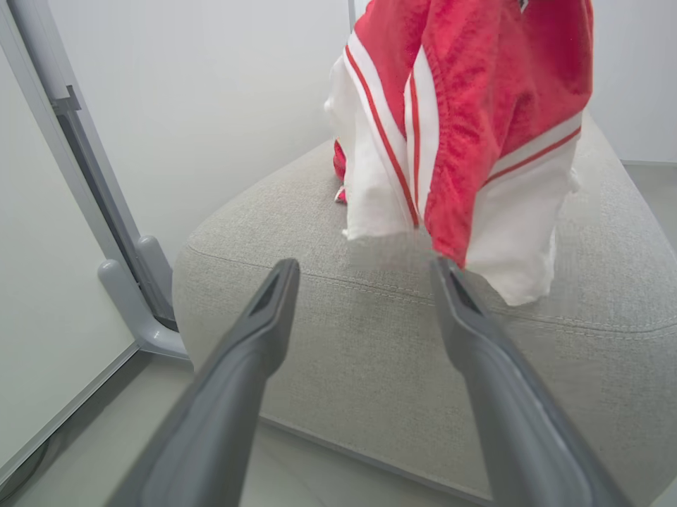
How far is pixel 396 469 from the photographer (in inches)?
16.01

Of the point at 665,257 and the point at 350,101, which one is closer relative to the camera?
the point at 350,101

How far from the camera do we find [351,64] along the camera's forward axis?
20.9cm

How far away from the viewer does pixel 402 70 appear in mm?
183

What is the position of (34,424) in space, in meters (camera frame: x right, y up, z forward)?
(-0.439, -0.248, 0.526)

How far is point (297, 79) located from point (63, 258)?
753 millimetres

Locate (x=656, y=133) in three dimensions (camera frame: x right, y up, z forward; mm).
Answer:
(1209, 458, 1148)

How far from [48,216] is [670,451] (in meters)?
0.74

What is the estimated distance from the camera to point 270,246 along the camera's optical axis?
0.37 meters

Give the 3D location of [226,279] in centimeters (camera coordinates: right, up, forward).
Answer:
(-11.6, -2.7, 37.8)

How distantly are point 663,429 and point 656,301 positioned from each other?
93 millimetres

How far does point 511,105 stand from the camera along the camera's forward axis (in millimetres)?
165

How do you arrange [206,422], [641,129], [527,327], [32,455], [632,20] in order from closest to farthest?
[206,422] < [527,327] < [32,455] < [632,20] < [641,129]

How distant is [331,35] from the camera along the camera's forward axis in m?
1.14

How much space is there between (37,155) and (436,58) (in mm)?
566

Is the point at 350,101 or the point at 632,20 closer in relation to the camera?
the point at 350,101

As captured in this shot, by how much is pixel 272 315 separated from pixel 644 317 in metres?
0.28

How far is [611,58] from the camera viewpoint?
1.09m

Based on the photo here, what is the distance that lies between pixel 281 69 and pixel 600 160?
813 millimetres

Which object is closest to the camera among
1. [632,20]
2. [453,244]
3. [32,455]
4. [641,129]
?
[453,244]

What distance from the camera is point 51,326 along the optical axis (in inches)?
21.11

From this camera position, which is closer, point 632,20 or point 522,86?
point 522,86

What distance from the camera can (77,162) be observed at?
54.4 centimetres
